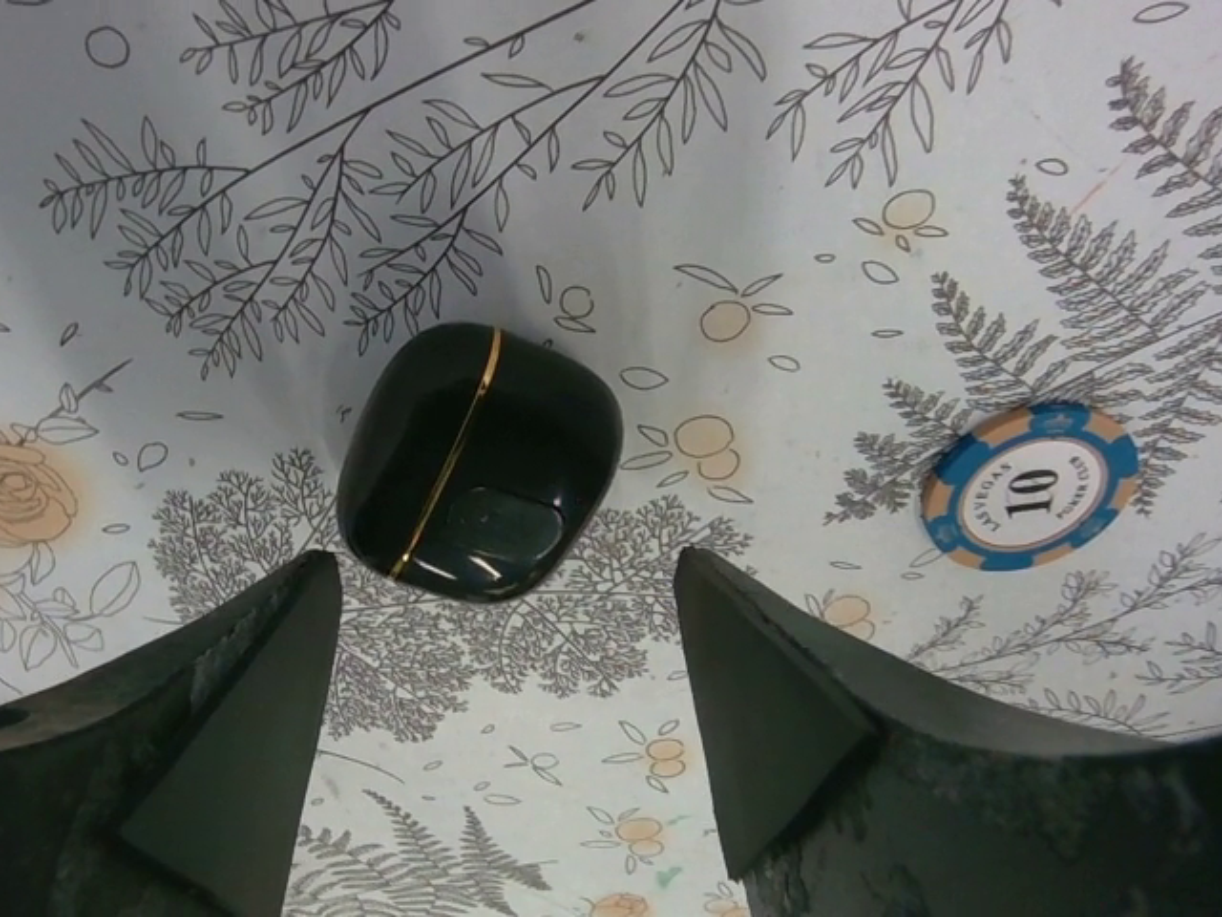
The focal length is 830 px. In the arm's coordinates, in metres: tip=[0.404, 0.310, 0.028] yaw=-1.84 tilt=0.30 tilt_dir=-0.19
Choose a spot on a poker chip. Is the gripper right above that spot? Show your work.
Poker chip: at (1035, 478)
Going straight down, the gripper lands at: (507, 569)
Offset right in the image ≈ 0.104 m
Offset up in the image ≈ 0.006 m
Image right, in the arm's axes = (cos(yaw), sin(yaw)) = (cos(-1.84), sin(-1.84)) = (-0.266, -0.964)
Image up, in the arm's axes = (-sin(yaw), cos(yaw)) = (0.964, -0.266)
Move = offset right × image right + offset up × image up = 0.104 × (-0.266, -0.964) + 0.006 × (0.964, -0.266) = (-0.022, -0.102) m
Goal = tip + move = (0.404, 0.310) + (-0.022, -0.102) = (0.382, 0.208) m
Distance to move = √((-0.022)² + (-0.102)²) = 0.104 m
Lined up (within 0.02 m)? 0.104 ≥ 0.02, so no
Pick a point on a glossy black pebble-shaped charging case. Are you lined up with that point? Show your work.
Glossy black pebble-shaped charging case: at (484, 449)
Going straight down, the gripper lands at: (507, 569)
Offset right in the image ≈ -0.003 m
Offset up in the image ≈ 0.026 m
Image right, in the arm's axes = (cos(yaw), sin(yaw)) = (cos(-1.84), sin(-1.84)) = (-0.266, -0.964)
Image up, in the arm's axes = (-sin(yaw), cos(yaw)) = (0.964, -0.266)
Move = offset right × image right + offset up × image up = -0.003 × (-0.266, -0.964) + 0.026 × (0.964, -0.266) = (0.026, -0.004) m
Goal = tip + move = (0.404, 0.310) + (0.026, -0.004) = (0.430, 0.306) m
Distance to move = √(0.026² + (-0.004)²) = 0.026 m
Lined up (within 0.02 m)? 0.026 ≥ 0.02, so no
